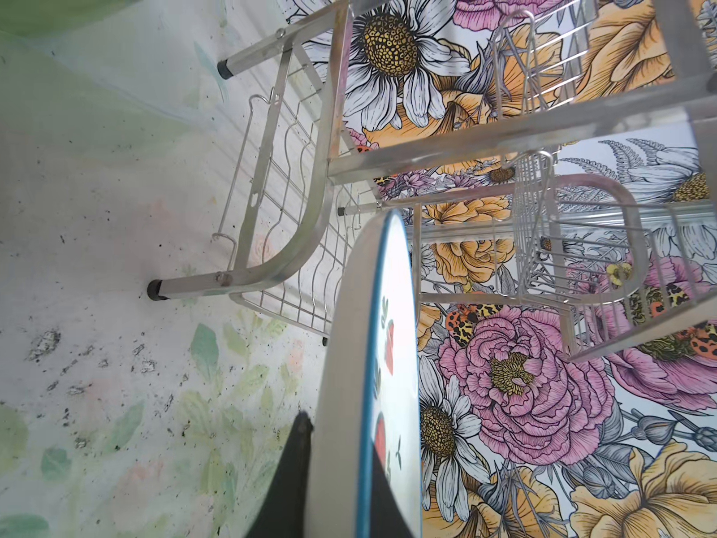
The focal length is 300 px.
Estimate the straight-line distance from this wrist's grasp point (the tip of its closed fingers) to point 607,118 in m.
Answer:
0.167

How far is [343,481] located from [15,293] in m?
0.213

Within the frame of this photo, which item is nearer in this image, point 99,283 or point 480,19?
point 99,283

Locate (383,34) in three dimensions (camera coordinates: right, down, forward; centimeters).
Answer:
(3.7, -34.2, 46.5)

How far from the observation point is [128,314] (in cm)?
21.0

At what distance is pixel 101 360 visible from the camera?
19.3 cm

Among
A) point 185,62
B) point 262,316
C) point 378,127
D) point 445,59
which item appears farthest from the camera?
point 378,127

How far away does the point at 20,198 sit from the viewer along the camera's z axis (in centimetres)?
15.4

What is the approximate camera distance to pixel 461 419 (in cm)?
79.3

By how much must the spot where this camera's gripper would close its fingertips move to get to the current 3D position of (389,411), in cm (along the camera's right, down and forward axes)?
(2.7, 3.1, 8.9)

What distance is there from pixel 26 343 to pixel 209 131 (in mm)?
217

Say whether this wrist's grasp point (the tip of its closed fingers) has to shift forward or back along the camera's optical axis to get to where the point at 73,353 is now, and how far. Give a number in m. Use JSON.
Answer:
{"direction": "forward", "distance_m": 0.082}

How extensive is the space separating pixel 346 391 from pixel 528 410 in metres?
0.839

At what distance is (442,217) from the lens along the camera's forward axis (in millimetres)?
921

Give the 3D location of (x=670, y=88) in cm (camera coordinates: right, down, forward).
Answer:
(12.5, -6.8, 13.3)

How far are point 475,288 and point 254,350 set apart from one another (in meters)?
0.711

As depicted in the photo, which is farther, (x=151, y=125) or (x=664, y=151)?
(x=664, y=151)

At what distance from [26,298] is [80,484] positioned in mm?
117

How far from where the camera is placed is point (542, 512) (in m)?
0.691

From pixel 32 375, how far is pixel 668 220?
3.704ft

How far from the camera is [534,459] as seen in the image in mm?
724

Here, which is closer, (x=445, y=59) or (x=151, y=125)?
(x=151, y=125)

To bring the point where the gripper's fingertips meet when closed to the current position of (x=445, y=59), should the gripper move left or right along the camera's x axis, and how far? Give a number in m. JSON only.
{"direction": "right", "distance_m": 0.149}

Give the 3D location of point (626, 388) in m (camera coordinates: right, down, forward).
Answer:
(0.568, 0.237, 0.718)

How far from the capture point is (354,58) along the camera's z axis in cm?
50.1

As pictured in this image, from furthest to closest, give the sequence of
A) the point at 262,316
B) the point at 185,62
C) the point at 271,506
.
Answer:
the point at 262,316
the point at 185,62
the point at 271,506

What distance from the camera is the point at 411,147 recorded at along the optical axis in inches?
6.74
